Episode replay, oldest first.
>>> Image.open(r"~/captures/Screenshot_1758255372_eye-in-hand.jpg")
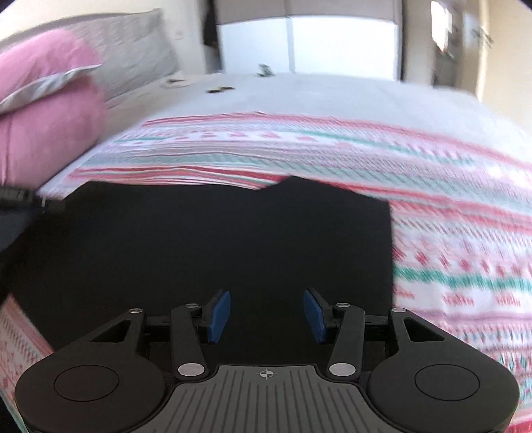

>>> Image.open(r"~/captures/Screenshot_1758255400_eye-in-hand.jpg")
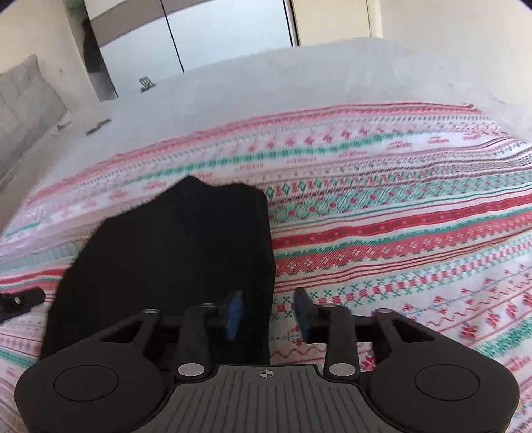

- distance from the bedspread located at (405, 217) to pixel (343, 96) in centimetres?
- 35.8 cm
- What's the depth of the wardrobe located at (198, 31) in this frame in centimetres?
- 153.6 cm
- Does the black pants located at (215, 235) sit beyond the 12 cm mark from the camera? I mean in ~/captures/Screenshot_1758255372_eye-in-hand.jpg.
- Yes
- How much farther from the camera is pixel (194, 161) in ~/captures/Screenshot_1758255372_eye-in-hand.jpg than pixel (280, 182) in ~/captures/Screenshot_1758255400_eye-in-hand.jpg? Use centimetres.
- 12.1 cm
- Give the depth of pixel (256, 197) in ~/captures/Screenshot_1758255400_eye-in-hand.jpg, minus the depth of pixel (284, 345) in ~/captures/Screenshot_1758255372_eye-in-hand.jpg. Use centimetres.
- 10.1 cm
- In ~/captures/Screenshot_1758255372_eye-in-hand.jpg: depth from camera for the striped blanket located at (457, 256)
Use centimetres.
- 22.7 cm
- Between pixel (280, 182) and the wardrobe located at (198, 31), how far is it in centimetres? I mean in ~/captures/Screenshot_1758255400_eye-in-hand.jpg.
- 192.3 cm
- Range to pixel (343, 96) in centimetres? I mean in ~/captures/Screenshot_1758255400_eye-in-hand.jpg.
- 48.2 cm
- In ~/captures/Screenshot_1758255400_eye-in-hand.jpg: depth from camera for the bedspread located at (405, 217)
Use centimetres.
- 23.1 cm
